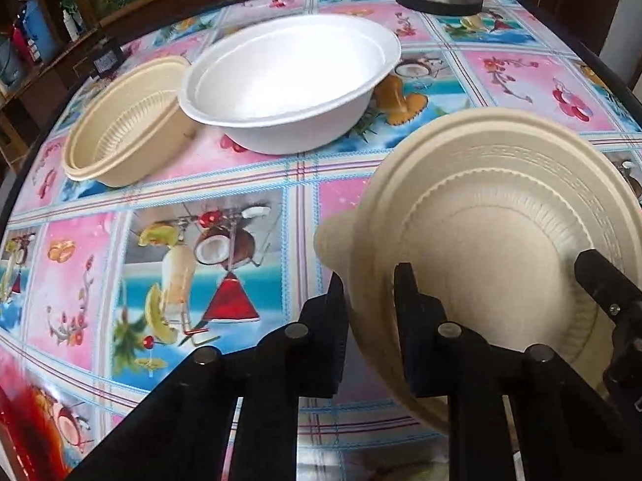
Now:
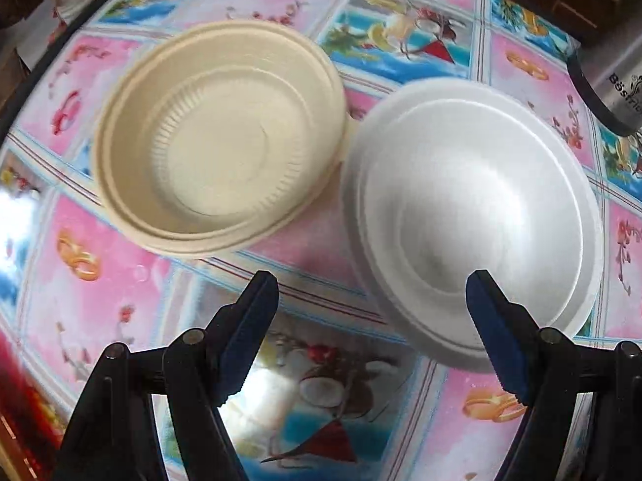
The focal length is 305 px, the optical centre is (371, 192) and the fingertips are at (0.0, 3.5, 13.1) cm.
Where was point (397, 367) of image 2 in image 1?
[269, 207]
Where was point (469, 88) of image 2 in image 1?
[263, 27]
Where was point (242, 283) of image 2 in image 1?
[156, 199]
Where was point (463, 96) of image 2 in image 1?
[260, 33]
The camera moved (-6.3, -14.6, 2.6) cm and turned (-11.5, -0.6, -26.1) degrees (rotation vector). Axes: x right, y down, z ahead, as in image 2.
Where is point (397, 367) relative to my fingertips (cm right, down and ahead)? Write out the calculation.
Same point in image 1: (269, 207)
Lens distortion: too large to triangulate
Depth by eye ~ 14.4 cm
Right of the camera ~ 1.4 cm
Down from the camera ~ 9.4 cm
Offset = (right, down, depth) - fingertips = (1.4, 9.4, 14.4) - (0.0, 3.5, 13.1) = (1.4, 5.9, 1.3) cm
Between the fingers? no
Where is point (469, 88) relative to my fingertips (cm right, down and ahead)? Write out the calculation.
Same point in image 1: (263, 27)
Lens distortion: too large to triangulate
Depth by eye ~ 15.4 cm
Right of the camera ~ 5.4 cm
Down from the camera ~ -5.7 cm
Offset = (right, down, depth) - fingertips = (5.4, -5.7, 15.4) - (0.0, 3.5, 13.1) = (5.4, -9.2, 2.3) cm
Between the fingers? no
